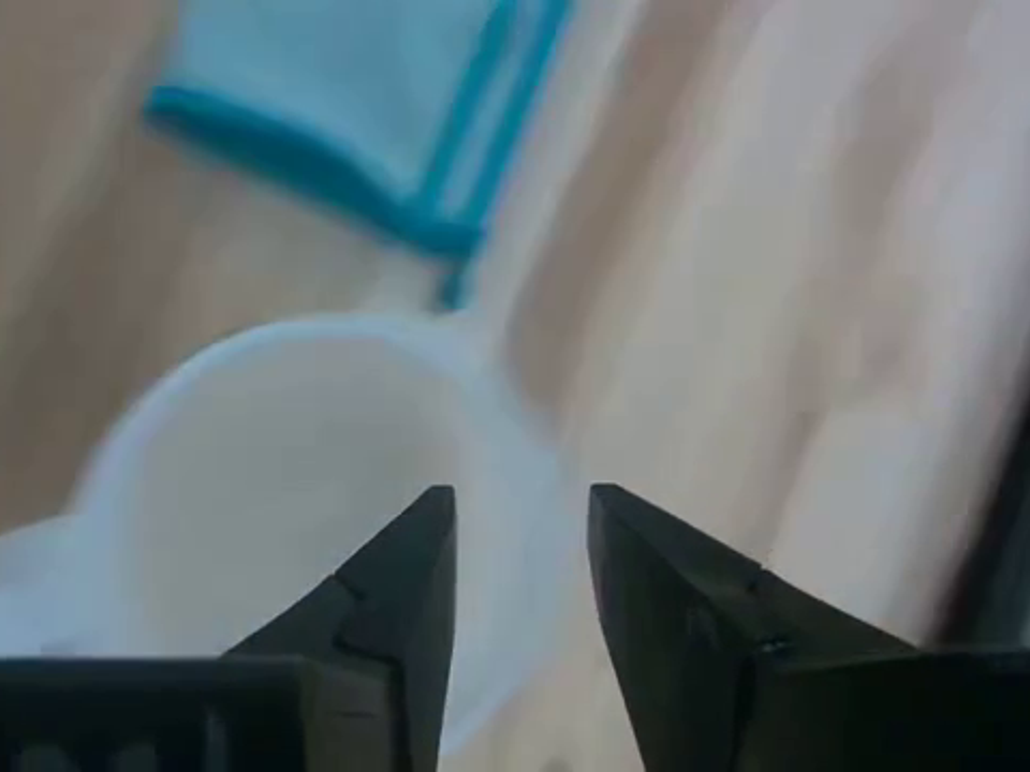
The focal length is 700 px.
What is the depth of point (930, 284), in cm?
27.1
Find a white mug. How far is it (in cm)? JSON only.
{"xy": [331, 414], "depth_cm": 20.0}
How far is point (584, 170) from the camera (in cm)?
22.7
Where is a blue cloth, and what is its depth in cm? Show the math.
Position in the image: (359, 95)
Endpoints: (179, 33), (511, 154)
Apparent size = √((511 − 179)² + (154 − 33)²) = 353 px
Actual size ≈ 9.4 cm
Distance from the camera = focal length × actual size ÷ apparent size = 700 × 9.4 ÷ 353 = 18.6 cm
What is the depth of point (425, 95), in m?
0.192
